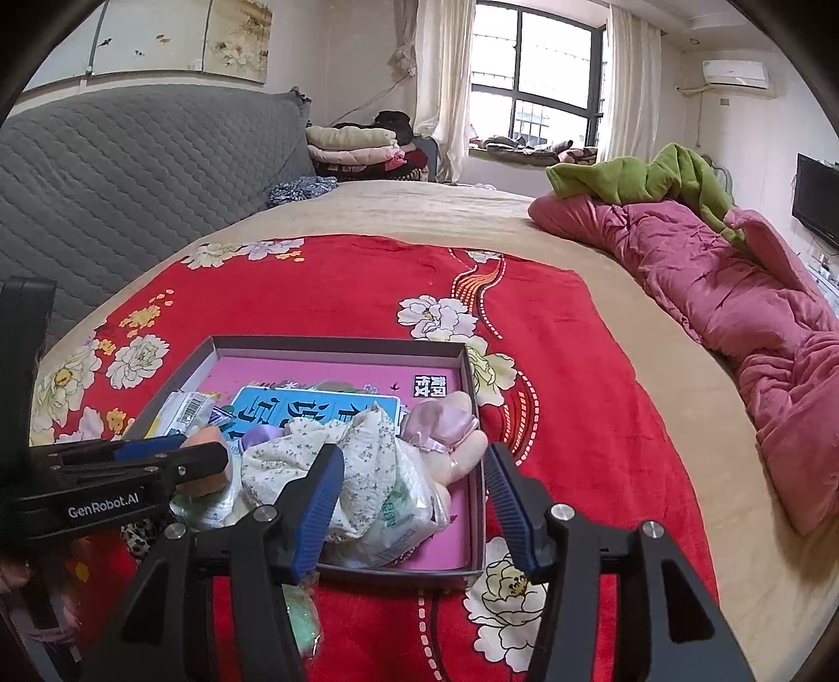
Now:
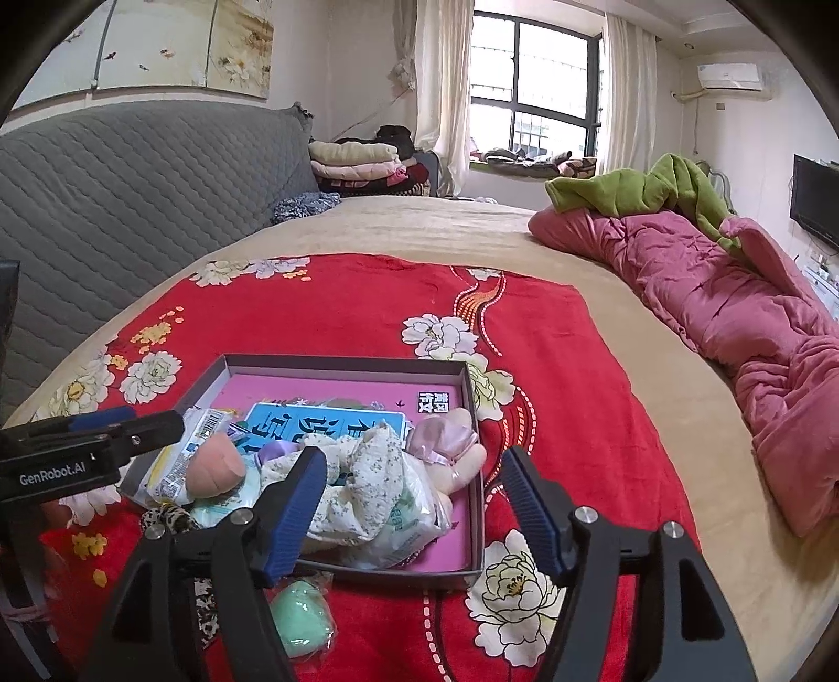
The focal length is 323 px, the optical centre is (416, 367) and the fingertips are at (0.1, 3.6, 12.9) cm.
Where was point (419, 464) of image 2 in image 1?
[415, 451]
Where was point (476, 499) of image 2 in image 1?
[476, 491]
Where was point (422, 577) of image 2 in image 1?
[417, 576]
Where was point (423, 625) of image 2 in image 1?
[418, 628]
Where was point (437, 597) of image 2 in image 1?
[433, 598]
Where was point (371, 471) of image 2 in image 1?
[360, 459]
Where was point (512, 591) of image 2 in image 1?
[515, 592]
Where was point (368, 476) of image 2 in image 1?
[357, 465]
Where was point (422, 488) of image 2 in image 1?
[418, 478]
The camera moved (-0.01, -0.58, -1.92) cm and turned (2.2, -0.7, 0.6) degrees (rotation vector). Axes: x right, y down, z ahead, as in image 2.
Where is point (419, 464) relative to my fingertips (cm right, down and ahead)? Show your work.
In image 1: (415, 451)
Lens distortion: small
Corrected for the turn = (415, 451) rotated by (-2.2, 0.7, -0.6) degrees = (420, 464)
Disparity in x = 420 - 419 = 1 px, too small to triangulate
Estimated depth: about 19.1 cm
Right of the camera: about 0.2 cm
Down from the camera: about 5.9 cm
From the fingertips = (right, down, depth) - fingertips = (0.2, 5.9, 19.1) - (0.1, 3.6, 12.9) = (0.1, 2.3, 6.2) cm
If I closed now, would that point be between the fingertips? no
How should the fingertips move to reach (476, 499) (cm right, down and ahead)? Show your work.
In image 1: (476, 491)
Lens distortion: small
Corrected for the turn = (476, 491) rotated by (-2.2, 0.7, -0.6) degrees = (482, 505)
Disparity in x = 482 - 476 = 6 px, too small to triangulate
Estimated depth: about 21.5 cm
Right of the camera: about 4.3 cm
Down from the camera: about 9.5 cm
From the fingertips = (right, down, depth) - fingertips = (4.3, 9.5, 21.5) - (0.1, 3.6, 12.9) = (4.2, 5.9, 8.6) cm
If I closed now, would that point be between the fingertips? no
